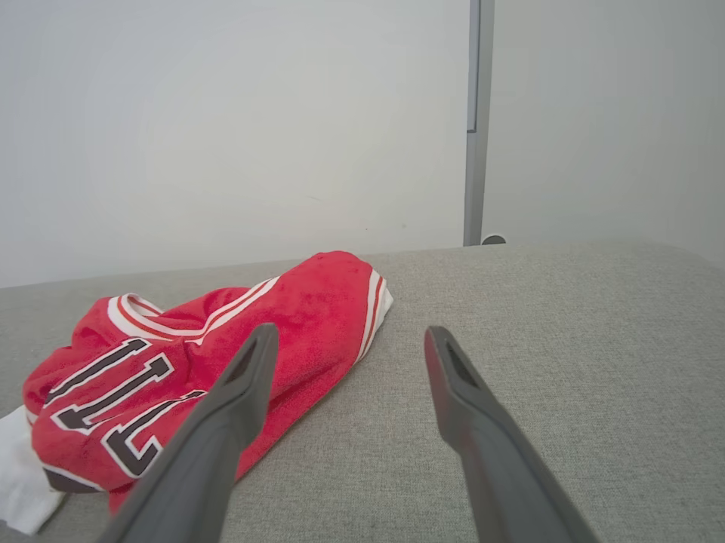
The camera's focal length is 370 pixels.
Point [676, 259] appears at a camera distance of 39 centimeters.
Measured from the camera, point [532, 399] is 24 centimeters away.
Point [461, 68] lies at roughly 53 centimeters from the camera.
